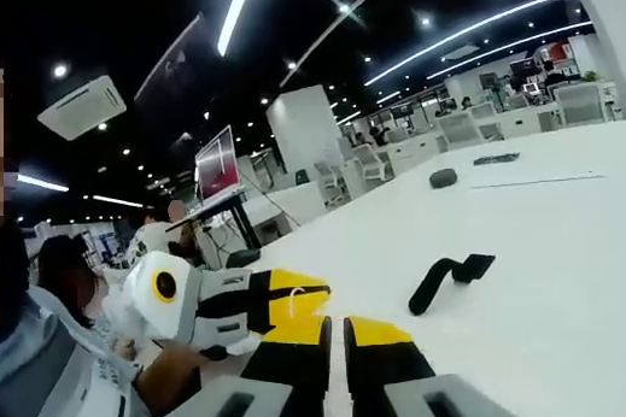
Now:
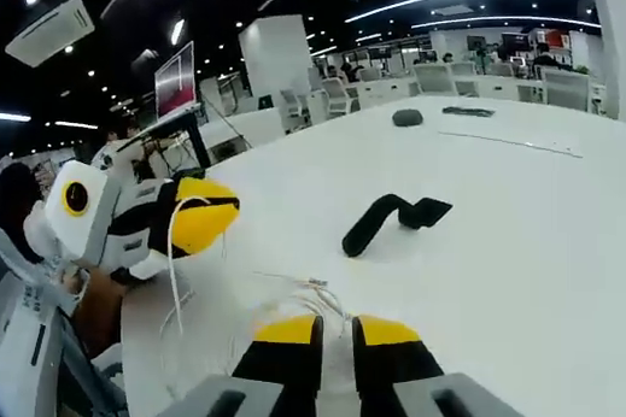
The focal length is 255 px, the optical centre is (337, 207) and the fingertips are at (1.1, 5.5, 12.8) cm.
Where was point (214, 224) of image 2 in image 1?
[307, 307]
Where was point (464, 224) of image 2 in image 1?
[512, 274]
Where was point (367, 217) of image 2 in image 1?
[426, 282]
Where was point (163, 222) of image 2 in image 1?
[262, 308]
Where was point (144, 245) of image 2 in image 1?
[242, 327]
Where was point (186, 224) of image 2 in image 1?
[282, 309]
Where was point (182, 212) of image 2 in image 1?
[280, 299]
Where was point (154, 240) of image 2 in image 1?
[255, 323]
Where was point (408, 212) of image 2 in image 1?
[459, 270]
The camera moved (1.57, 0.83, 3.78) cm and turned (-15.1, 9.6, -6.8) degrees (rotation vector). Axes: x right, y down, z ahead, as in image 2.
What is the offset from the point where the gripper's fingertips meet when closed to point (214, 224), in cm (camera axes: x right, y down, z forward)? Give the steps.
In image 1: (307, 307)
Lens distortion: too large to triangulate
Depth: about 15.0 cm
Right of the camera: about -7.9 cm
Down from the camera: about 1.1 cm
From the fingertips = (right, down, depth) - fingertips = (-7.9, 1.1, 15.0) - (1.1, 5.5, 12.8) = (-9.0, -4.4, 2.2) cm
If I closed now, would that point be between the fingertips? no
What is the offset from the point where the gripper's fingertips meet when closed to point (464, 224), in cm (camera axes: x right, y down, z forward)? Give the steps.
In image 1: (512, 274)
Lens distortion: too large to triangulate
Depth: about 21.2 cm
Right of the camera: about 11.7 cm
Down from the camera: about 1.6 cm
From the fingertips = (right, down, depth) - fingertips = (11.7, 1.6, 21.2) - (1.1, 5.5, 12.8) = (10.6, -3.9, 8.4) cm
If I closed now, would that point be between the fingertips? no
